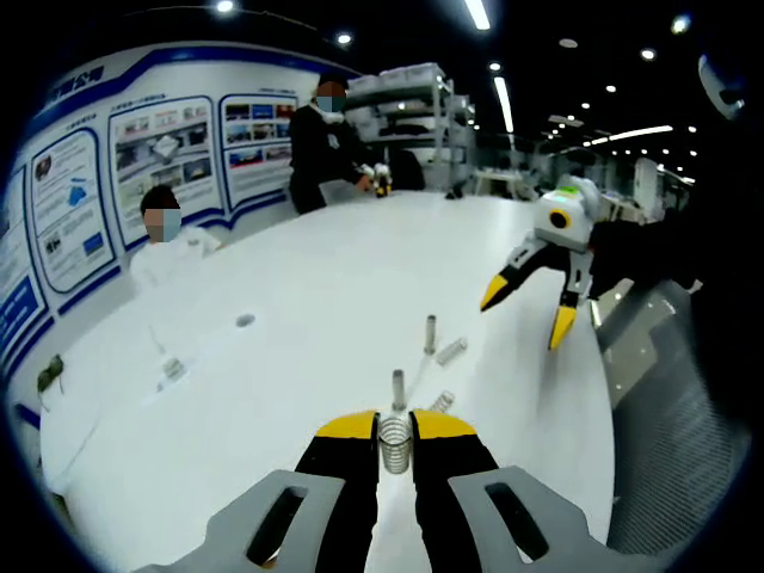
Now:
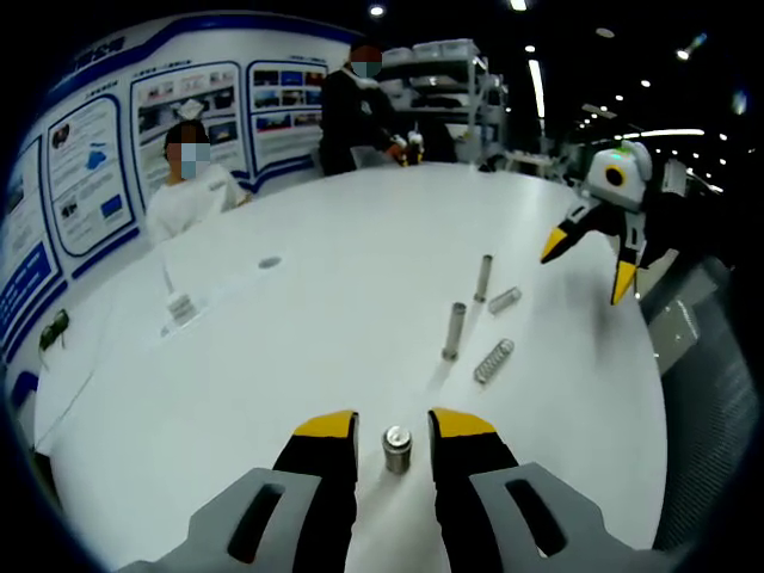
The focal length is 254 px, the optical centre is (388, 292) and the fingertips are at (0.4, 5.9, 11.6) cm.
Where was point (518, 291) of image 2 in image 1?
[465, 341]
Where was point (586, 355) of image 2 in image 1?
[530, 395]
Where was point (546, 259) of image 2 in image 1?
[486, 306]
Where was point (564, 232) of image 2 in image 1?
[504, 279]
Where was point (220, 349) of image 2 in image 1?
[210, 406]
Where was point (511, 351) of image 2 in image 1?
[453, 400]
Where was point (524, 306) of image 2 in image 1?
[473, 352]
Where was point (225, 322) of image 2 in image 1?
[211, 382]
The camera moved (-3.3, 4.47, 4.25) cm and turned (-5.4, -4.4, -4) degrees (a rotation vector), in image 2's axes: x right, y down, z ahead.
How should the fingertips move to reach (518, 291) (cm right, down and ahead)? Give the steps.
Match in image 1: (465, 341)
Lens distortion: too large to triangulate
Depth by eye ≈ 28.6 cm
Right of the camera ≈ 16.2 cm
Down from the camera ≈ -0.1 cm
From the fingertips = (right, down, depth) - fingertips = (16.2, -0.1, 28.6) - (0.4, 5.9, 11.6) = (15.8, -6.0, 17.0) cm
Between the fingers? no
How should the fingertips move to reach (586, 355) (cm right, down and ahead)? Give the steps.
Match in image 1: (530, 395)
Lens distortion: too large to triangulate
Depth by eye ≈ 20.7 cm
Right of the camera ≈ 21.6 cm
Down from the camera ≈ 6.8 cm
From the fingertips = (right, down, depth) - fingertips = (21.6, 6.8, 20.7) - (0.4, 5.9, 11.6) = (21.2, 0.9, 9.1) cm
Between the fingers? no
